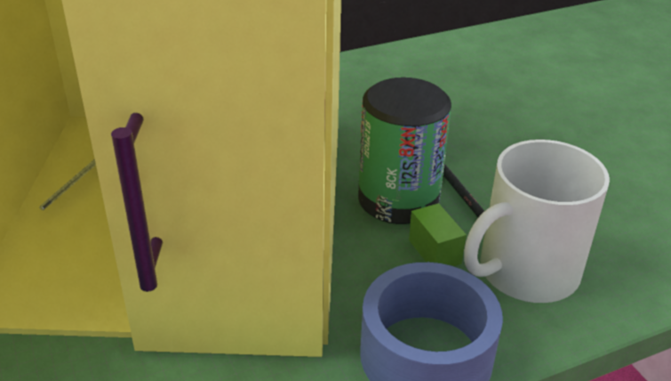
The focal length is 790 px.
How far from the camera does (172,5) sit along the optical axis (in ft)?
1.33

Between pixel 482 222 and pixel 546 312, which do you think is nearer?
pixel 482 222

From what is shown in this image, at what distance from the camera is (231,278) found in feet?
1.72

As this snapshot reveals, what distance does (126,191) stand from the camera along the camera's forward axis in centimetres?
43.7

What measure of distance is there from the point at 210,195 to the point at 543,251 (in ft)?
0.85

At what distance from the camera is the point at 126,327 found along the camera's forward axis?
0.58m

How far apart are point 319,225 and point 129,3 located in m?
0.18

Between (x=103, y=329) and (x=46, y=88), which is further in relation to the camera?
(x=46, y=88)

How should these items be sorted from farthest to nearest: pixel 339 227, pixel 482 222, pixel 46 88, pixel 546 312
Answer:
pixel 46 88, pixel 339 227, pixel 546 312, pixel 482 222

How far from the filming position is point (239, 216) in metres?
0.49

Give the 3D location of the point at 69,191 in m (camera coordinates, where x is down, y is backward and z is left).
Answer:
(0.001, -0.713, 0.240)

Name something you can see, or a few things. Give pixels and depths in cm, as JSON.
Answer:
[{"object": "can", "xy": [402, 148], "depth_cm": 64.0}, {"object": "block", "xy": [436, 236], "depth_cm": 63.3}, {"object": "mug", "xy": [537, 230], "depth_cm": 57.9}]

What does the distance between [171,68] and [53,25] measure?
37.9 cm

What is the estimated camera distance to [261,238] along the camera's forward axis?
1.647 feet

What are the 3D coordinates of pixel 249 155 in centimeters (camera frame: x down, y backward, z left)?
(-2.1, -46.3, 5.1)

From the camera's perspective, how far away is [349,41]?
1207 millimetres

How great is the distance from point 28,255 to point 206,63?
1.013ft

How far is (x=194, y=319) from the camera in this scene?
0.55 meters
